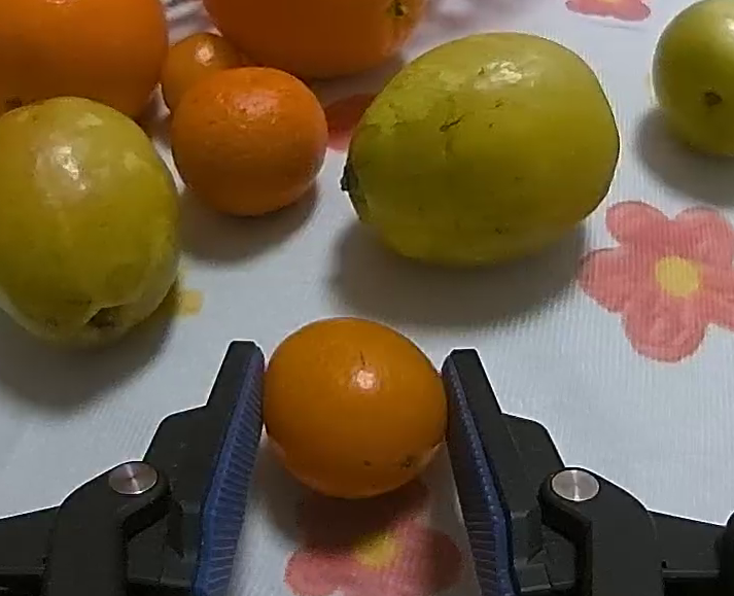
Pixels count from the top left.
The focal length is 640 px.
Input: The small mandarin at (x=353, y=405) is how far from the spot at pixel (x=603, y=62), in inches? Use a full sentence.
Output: distance from the spot at pixel (x=603, y=62) to the small mandarin at (x=353, y=405) is roughly 7.2 in
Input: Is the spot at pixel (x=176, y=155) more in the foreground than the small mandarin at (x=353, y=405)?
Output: no
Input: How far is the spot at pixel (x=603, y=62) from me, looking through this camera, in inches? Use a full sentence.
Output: The spot at pixel (x=603, y=62) has a depth from the camera of 8.7 in.
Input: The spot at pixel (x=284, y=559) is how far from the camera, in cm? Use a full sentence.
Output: From the lens, the spot at pixel (x=284, y=559) is about 12.3 cm away.
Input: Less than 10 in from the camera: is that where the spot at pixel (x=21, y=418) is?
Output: yes
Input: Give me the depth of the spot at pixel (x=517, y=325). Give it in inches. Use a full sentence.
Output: Seen from the camera, the spot at pixel (x=517, y=325) lies at a depth of 6.0 in.
